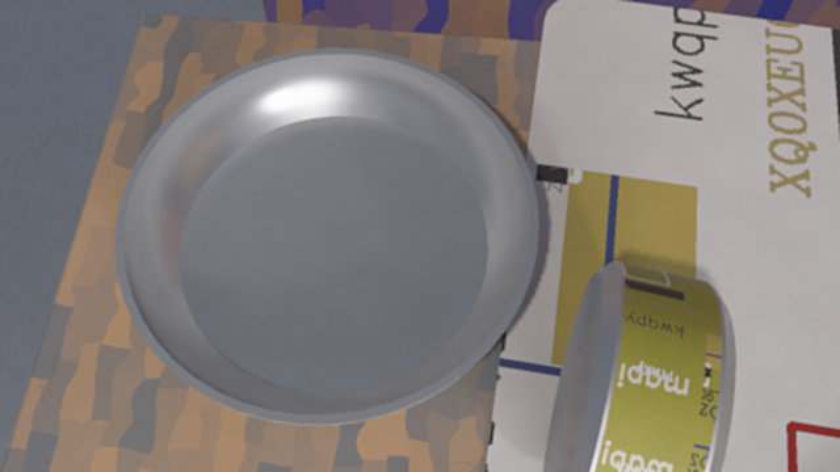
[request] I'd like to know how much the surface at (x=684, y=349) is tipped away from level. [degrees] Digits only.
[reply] 10
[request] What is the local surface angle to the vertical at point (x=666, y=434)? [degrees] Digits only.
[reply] 71
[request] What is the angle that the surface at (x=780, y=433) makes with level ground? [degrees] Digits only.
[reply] 0
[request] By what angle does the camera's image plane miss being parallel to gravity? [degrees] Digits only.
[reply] 64
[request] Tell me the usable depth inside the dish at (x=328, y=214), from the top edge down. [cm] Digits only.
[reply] 2
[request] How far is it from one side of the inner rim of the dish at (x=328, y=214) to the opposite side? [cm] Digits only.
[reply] 14
